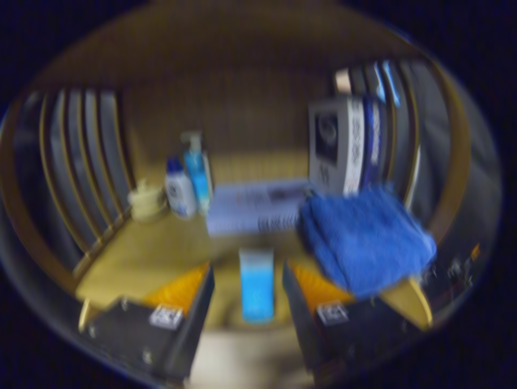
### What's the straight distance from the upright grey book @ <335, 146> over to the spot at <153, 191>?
42.0 centimeters

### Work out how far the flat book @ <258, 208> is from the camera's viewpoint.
33.7 centimeters

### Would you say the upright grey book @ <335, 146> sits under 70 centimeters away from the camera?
yep

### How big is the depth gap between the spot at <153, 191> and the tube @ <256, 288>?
21.1 centimeters

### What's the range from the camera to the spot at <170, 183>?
34.3 centimeters

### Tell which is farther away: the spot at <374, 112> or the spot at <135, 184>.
the spot at <135, 184>

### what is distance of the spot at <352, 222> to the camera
22.0 centimeters

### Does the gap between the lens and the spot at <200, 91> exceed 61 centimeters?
nope

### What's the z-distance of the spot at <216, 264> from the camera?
24.7 centimeters

